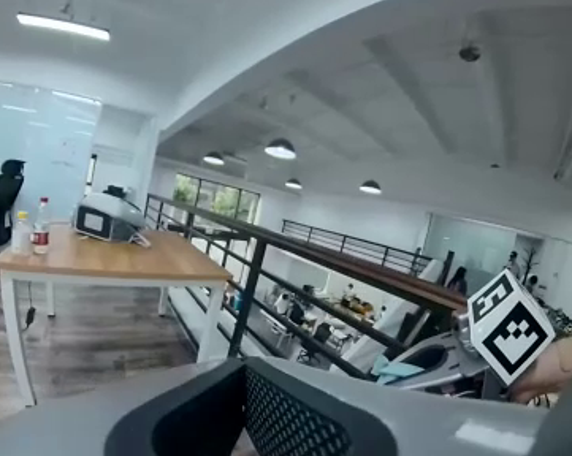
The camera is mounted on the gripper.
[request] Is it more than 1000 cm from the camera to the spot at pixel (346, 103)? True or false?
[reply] False
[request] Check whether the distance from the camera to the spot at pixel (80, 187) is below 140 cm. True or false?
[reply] False
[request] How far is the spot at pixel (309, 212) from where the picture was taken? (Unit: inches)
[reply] 316.8
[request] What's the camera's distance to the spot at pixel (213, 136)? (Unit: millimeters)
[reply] 6549
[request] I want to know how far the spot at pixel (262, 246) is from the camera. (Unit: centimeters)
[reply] 138.0
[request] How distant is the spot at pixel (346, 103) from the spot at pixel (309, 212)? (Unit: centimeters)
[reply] 415.6
